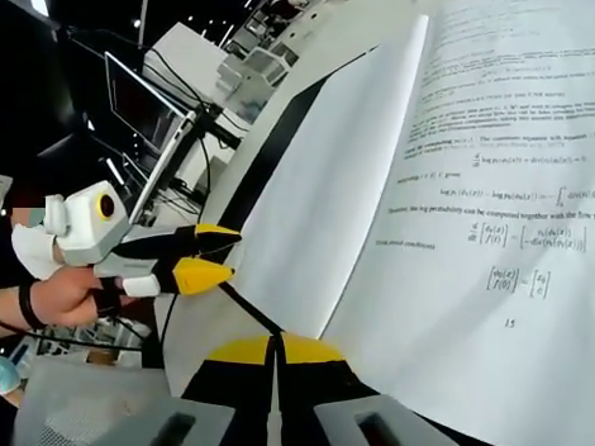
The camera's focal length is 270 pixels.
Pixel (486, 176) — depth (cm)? Depth: 8.4 centimeters.
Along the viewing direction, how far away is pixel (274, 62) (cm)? It's 271.8 centimeters away.
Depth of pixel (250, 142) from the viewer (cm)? Its depth is about 51.0 centimeters.
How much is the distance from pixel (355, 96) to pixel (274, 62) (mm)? Approximately 3062 millimeters.
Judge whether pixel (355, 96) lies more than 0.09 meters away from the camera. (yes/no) Yes.
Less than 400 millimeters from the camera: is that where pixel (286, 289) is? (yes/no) Yes.
